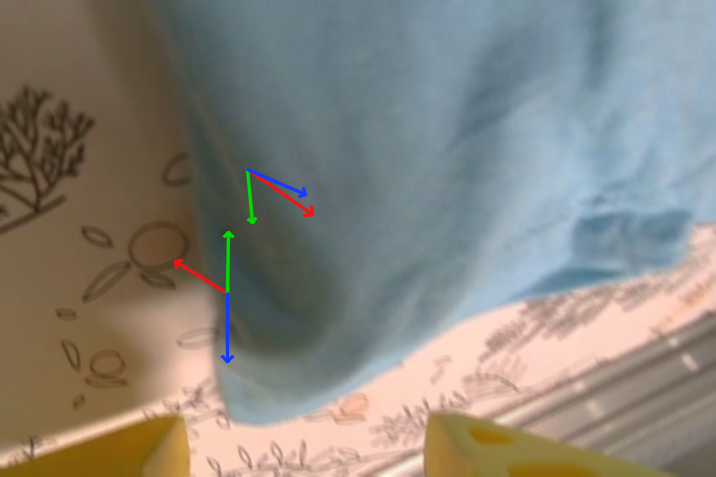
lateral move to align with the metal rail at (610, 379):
right 11.3 centimetres
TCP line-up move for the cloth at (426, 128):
right 1.9 centimetres; up 5.3 centimetres
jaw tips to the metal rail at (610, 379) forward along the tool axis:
7.8 centimetres
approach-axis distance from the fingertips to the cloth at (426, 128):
1.4 centimetres
